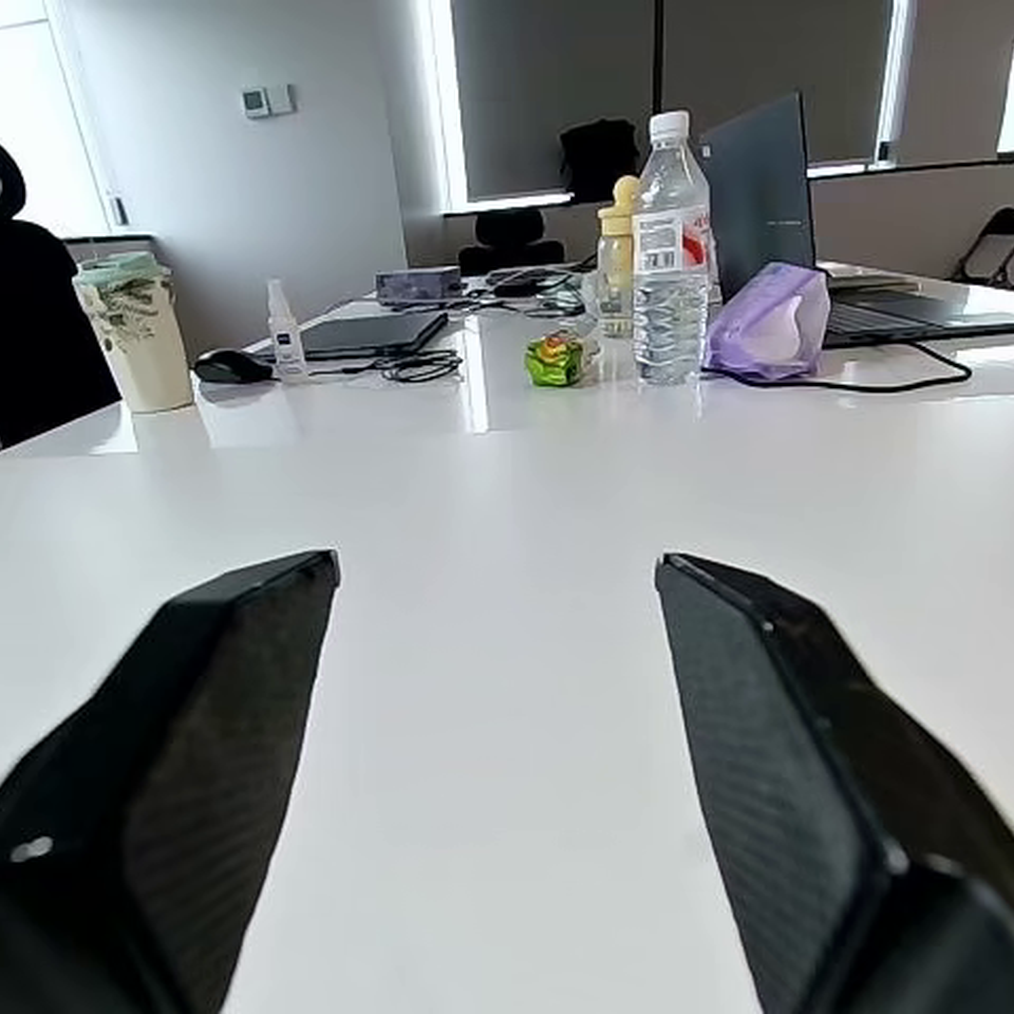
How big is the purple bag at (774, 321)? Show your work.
Actual span ≈ 9.9 cm
Opposite edges: (724, 310), (825, 332)
Apparent span = √((825 − 724)² + (332 − 310)²) = 103 px
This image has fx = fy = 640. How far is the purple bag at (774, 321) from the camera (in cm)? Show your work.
Depth = focal length × actual span / apparent span = 640 × 9.9 / 103 = 61.5 cm
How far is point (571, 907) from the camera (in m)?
0.16
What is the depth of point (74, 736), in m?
0.06
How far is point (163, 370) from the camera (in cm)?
69.5
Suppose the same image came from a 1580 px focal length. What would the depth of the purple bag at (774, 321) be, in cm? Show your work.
Depth = focal length × actual span / apparent span = 1580 × 9.9 / 103 = 151.9 cm
